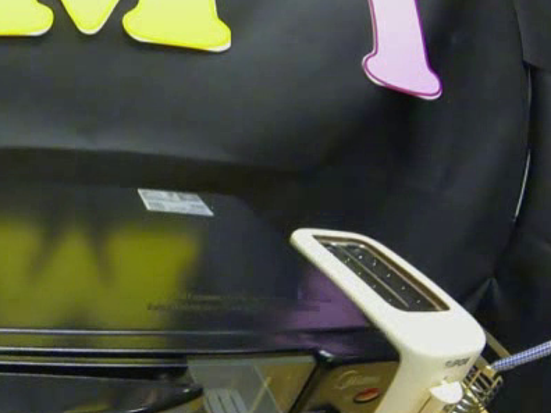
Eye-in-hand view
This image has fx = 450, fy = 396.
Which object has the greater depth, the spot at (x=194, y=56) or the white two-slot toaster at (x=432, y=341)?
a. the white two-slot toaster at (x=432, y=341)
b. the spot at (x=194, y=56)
b
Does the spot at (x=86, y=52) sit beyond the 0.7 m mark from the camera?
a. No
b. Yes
a
